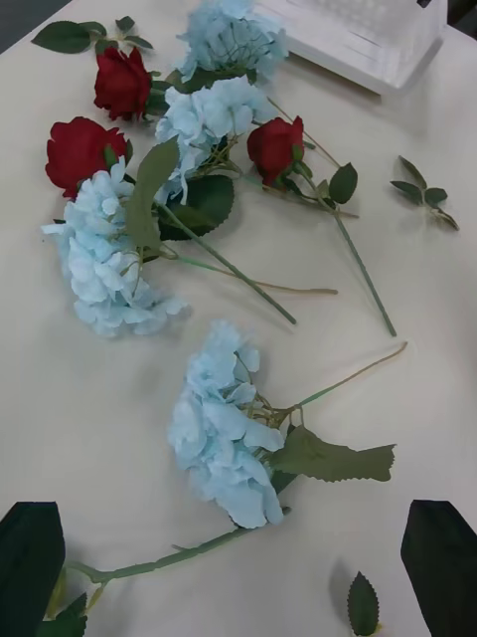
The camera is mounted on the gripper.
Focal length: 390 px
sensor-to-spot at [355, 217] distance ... 54.0cm
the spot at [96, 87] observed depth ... 45.7cm
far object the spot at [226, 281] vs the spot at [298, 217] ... The spot at [298, 217]
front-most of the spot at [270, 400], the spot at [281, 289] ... The spot at [270, 400]
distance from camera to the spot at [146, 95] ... 46.1cm
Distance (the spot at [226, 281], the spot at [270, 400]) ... 14.1cm
